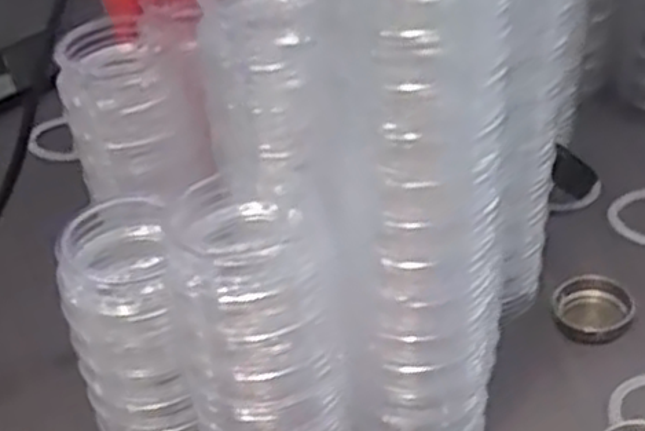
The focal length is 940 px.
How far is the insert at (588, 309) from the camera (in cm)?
54.3
